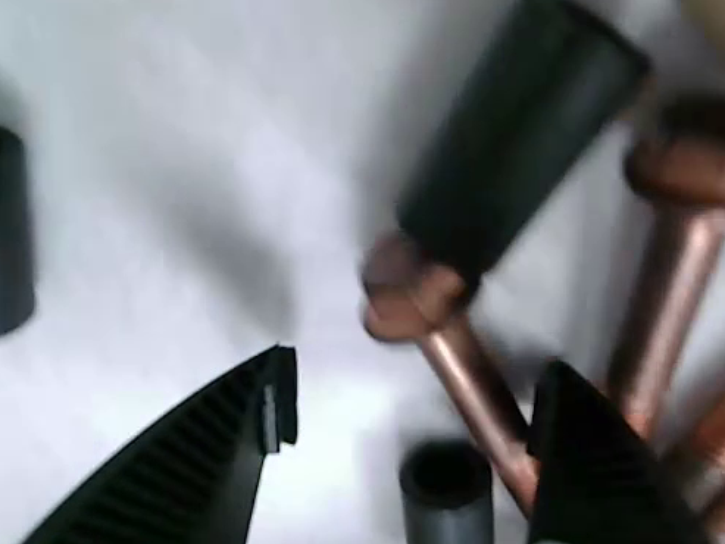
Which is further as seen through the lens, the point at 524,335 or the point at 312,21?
the point at 524,335

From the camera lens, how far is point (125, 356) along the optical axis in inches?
5.63

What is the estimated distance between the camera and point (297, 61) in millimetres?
103

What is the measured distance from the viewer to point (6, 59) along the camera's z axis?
10.9 centimetres

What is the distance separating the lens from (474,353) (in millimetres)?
120

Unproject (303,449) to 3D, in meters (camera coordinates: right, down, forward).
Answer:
(-0.013, 0.039, 0.149)

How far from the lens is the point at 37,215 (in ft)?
0.414

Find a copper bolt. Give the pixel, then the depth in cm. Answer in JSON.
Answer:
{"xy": [455, 362], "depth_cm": 12.0}

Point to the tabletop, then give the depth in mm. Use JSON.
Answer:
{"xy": [153, 38], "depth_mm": 104}

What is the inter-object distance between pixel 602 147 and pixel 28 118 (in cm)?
9.7

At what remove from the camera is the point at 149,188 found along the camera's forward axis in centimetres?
11.9

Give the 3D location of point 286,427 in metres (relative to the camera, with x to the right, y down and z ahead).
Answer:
(-0.014, 0.028, 0.120)

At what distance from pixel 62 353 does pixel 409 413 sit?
0.255 feet

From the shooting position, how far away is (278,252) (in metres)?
0.122

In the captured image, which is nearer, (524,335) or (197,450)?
(197,450)

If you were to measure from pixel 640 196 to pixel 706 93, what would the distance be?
1.7cm

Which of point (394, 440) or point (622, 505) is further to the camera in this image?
point (394, 440)

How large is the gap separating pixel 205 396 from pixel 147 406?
47 mm

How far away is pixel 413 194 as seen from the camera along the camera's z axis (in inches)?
4.15
